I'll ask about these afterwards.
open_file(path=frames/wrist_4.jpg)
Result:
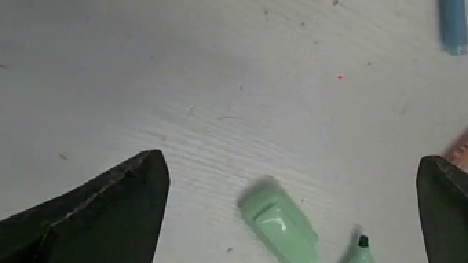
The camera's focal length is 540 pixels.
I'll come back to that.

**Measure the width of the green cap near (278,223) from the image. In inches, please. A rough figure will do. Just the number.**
1

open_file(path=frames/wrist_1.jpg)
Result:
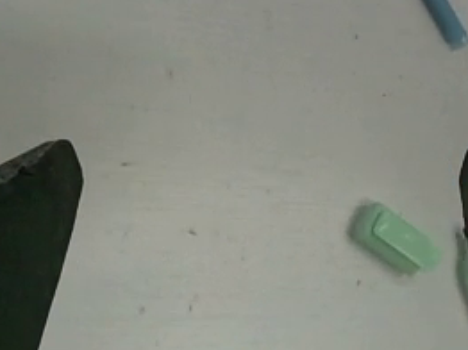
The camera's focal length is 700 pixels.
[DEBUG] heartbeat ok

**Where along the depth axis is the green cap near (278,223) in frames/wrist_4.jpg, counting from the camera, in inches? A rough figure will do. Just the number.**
11

